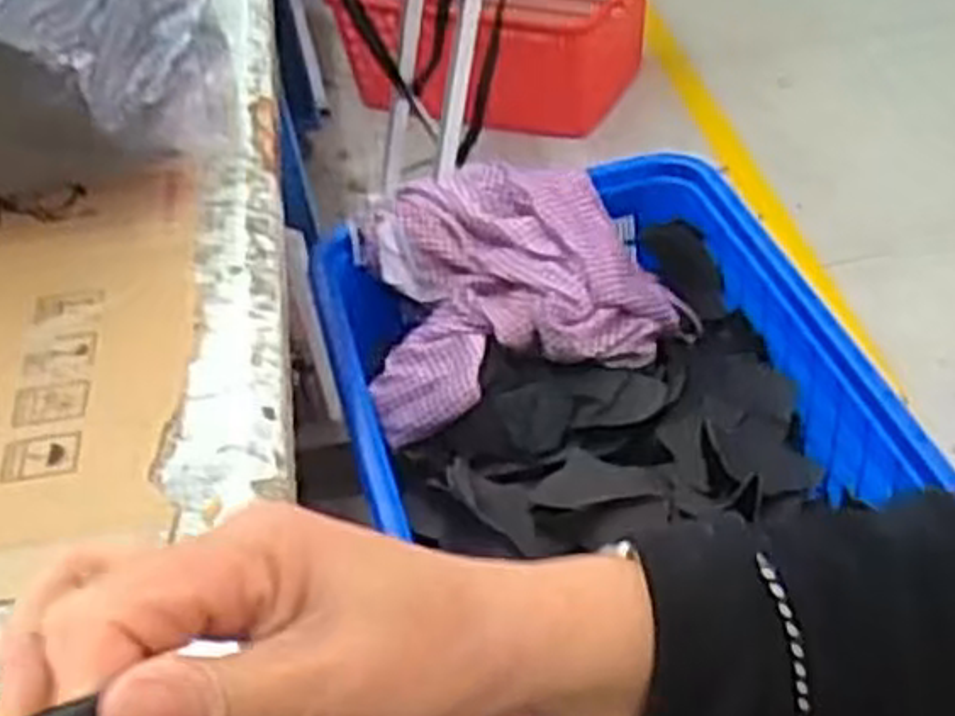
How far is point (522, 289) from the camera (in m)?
1.304
